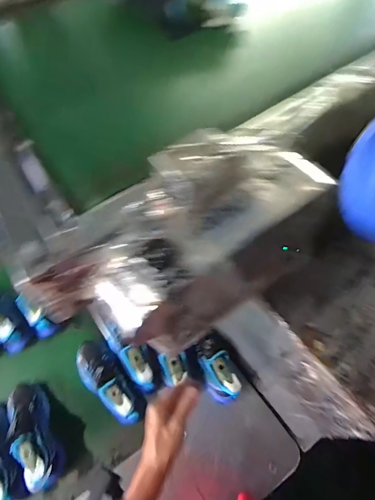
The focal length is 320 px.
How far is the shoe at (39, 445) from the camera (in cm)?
74.8
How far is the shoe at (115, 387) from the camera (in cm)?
78.2
